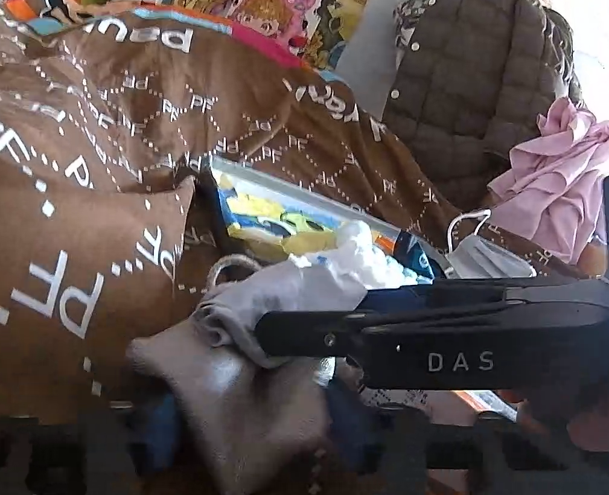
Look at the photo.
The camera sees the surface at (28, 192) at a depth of 12.6 cm.
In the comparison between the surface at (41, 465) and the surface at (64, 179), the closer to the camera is the surface at (41, 465).
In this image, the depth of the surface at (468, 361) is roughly 12.8 cm.
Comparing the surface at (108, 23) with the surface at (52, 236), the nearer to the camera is the surface at (52, 236).
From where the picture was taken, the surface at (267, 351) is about 15.0 cm away.
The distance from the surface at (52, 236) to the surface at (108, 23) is 62.6 cm.
